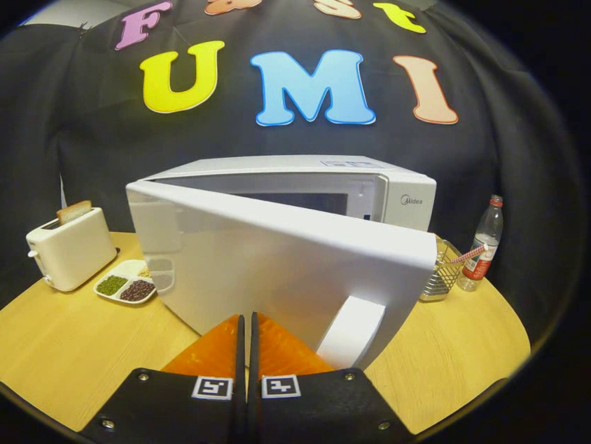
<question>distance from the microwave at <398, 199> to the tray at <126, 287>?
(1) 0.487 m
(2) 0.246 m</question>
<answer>(1)</answer>
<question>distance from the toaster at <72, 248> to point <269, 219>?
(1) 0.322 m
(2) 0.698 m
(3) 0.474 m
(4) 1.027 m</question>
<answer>(3)</answer>
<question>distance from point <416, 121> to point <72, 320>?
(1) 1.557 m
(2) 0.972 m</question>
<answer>(2)</answer>
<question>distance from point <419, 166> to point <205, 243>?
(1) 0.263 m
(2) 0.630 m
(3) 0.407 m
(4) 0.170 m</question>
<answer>(2)</answer>
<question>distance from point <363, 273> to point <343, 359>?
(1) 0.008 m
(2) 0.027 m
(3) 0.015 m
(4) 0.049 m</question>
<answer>(4)</answer>
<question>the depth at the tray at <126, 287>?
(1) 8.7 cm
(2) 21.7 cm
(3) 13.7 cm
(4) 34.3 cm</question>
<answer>(4)</answer>
